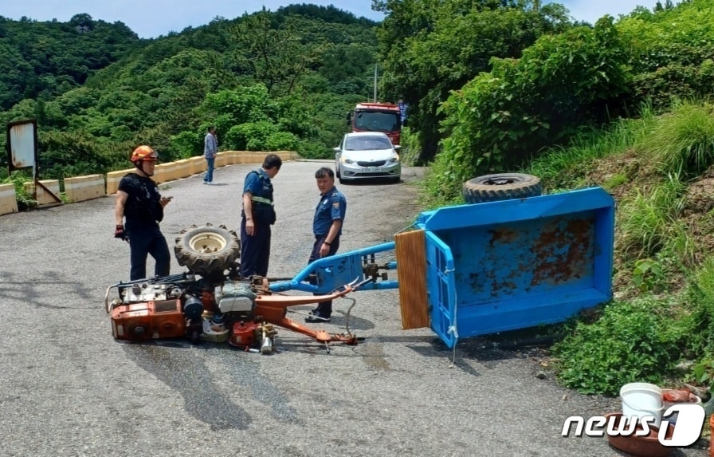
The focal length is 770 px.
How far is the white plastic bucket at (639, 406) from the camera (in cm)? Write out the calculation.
Endpoints: (621, 403), (663, 403)
Real span ≈ 28.2 cm
Span in the image = 663 − 621 = 42 px
Distance from the camera = focal length × real span / span in the image = 770 × 28.2 / 42 = 517.0 cm
